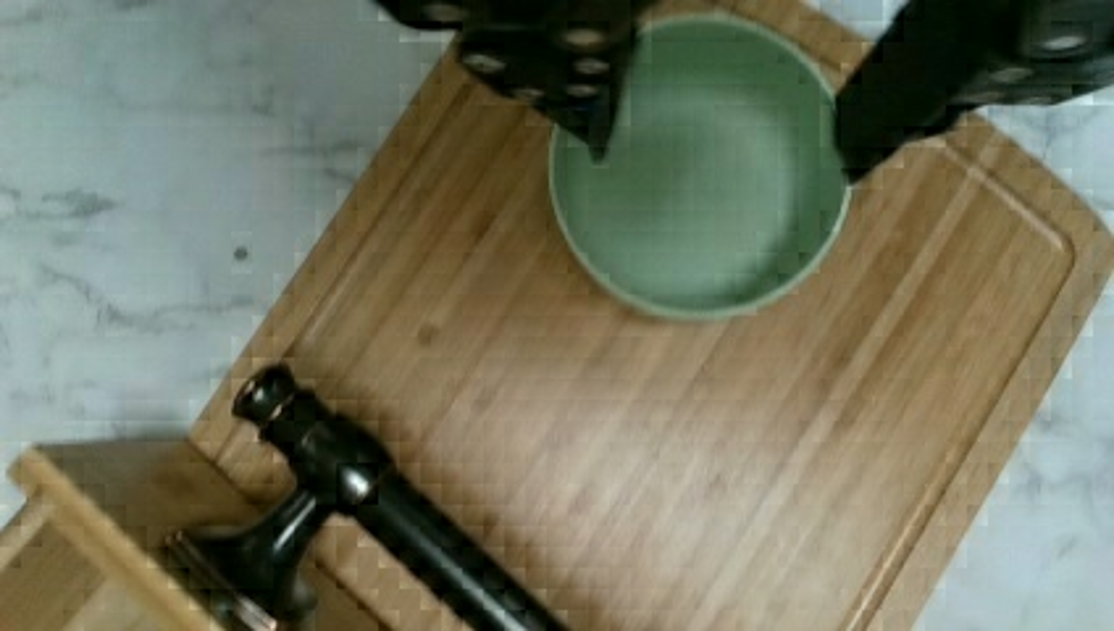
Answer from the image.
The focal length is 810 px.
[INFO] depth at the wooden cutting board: 34 cm
